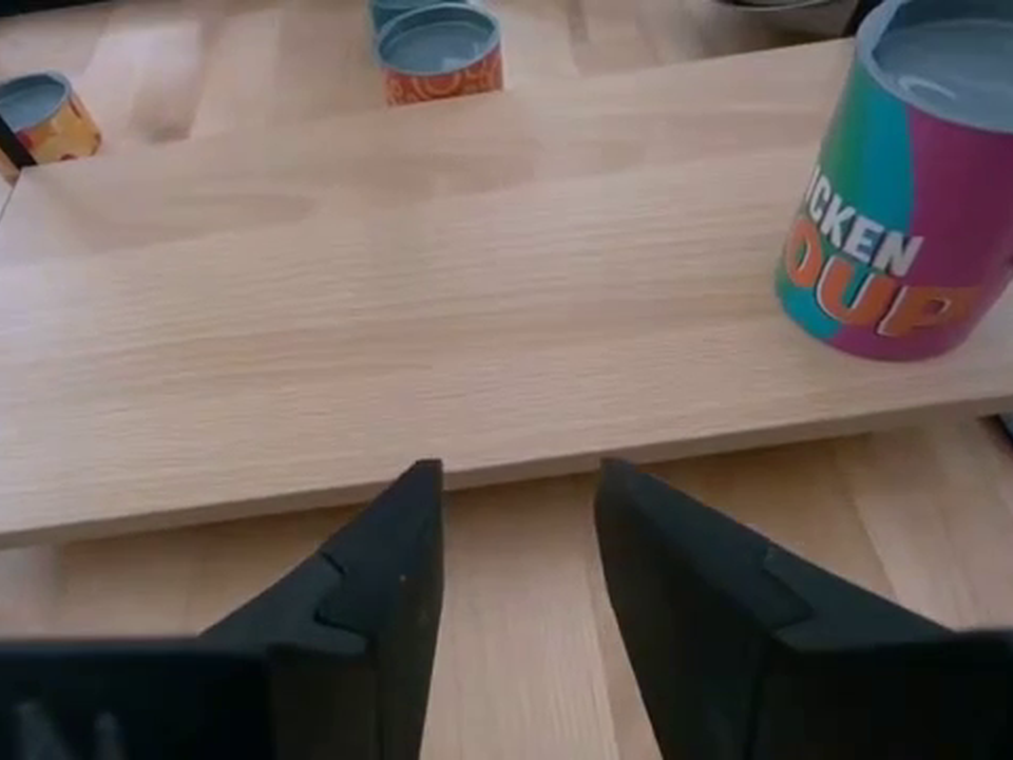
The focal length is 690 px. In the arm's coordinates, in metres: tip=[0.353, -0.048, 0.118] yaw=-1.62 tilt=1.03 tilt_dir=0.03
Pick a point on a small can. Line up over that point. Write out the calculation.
Small can: at (440, 55)
Going straight down, the gripper lands at: (552, 702)
Gap right in the picture: about -0.033 m
Gap up in the picture: about 0.282 m
Picture right, in the arm's axes = (cos(yaw), sin(yaw)) = (cos(-1.62), sin(-1.62)) = (-0.049, -0.999)
Picture up, in the arm's axes = (-sin(yaw), cos(yaw)) = (0.999, -0.049)
Move = gap right * picture right + gap up * picture up = -0.033 * (-0.049, -0.999) + 0.282 * (0.999, -0.049) = (0.283, 0.019) m
New position = tip + move = (0.353, -0.048) + (0.283, 0.019) = (0.636, -0.029) m
Length of the move = sqrt(0.283^2 + 0.019^2) = 0.284 m
Already lined up (within 0.02 m)? 0.284 >= 0.02, so no
